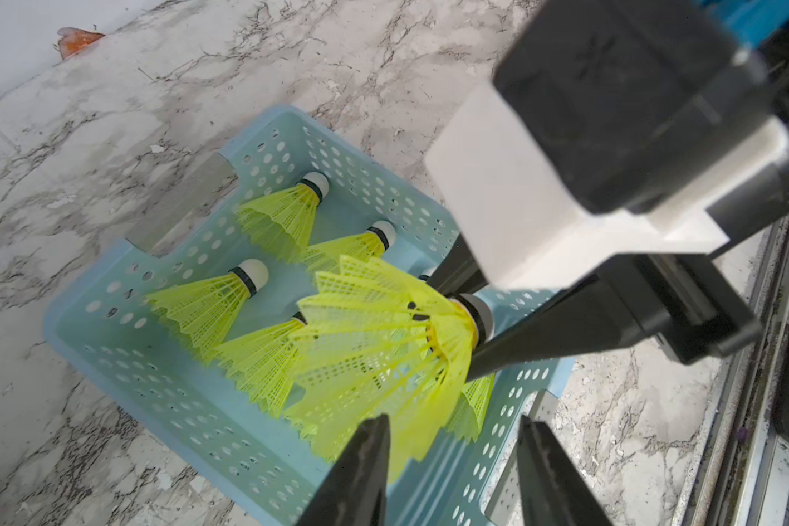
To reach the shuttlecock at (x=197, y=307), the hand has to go left.
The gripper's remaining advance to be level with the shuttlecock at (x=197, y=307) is 16.0 centimeters.
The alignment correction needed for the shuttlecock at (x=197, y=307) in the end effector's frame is 18.7 centimeters to the left and 9.1 centimeters down.
